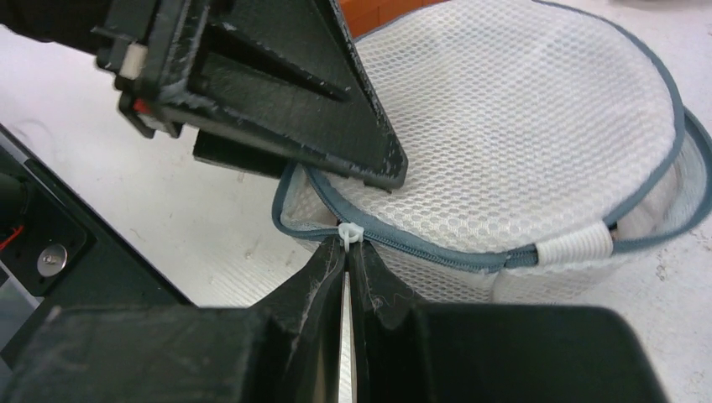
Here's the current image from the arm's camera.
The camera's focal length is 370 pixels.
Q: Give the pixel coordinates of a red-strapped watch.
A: not in view
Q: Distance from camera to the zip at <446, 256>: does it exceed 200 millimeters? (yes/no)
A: no
